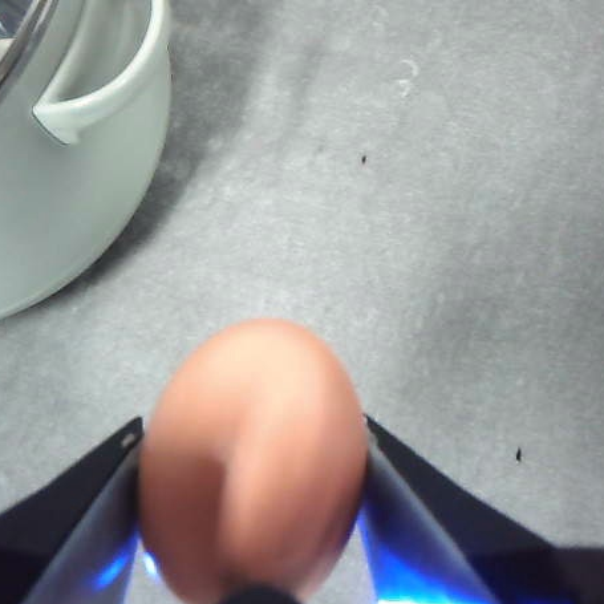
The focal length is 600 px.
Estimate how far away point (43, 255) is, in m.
0.272
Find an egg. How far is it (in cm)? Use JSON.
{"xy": [254, 454], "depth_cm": 9.3}
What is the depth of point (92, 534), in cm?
9.1
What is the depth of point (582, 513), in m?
0.265
